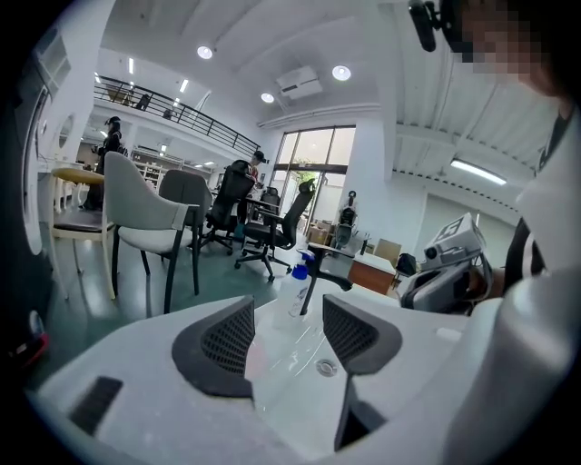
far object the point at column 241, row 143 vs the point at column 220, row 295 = The point at column 241, row 143
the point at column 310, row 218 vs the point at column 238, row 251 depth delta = 10.4 ft
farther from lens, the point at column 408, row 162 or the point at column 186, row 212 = The point at column 408, row 162
